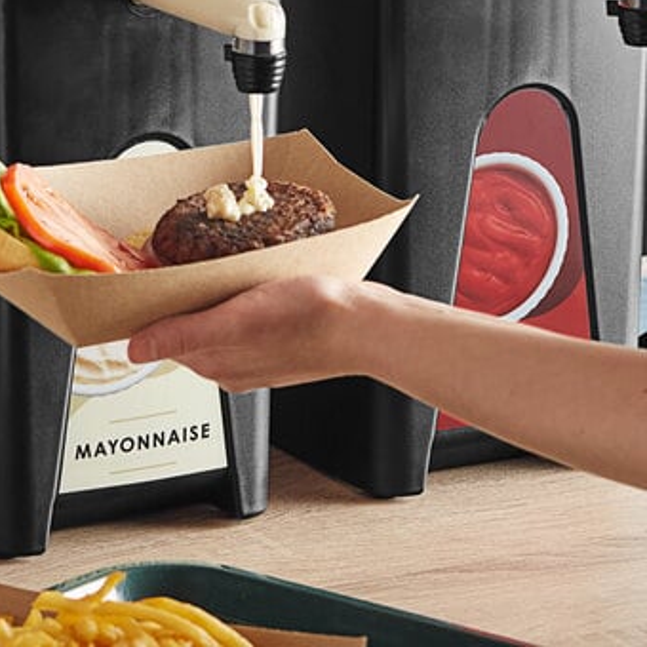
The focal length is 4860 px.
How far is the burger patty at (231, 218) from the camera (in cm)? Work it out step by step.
Endpoints: (149, 245), (335, 208)
True size ~ 9.4 cm
Size in pixels = sqrt((335 - 149)**2 + (245 - 208)**2) = 190 px
Depth = focal length * true size / size in pixels = 4860 * 9.4 / 190 = 240.4 cm
